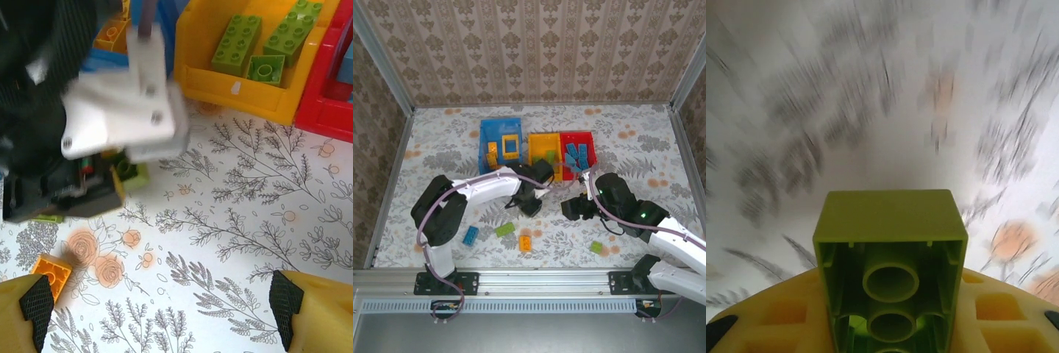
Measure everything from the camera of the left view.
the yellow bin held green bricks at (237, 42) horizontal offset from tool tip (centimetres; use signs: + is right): 8.2
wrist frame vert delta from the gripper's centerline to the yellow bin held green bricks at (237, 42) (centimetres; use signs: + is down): -7.3
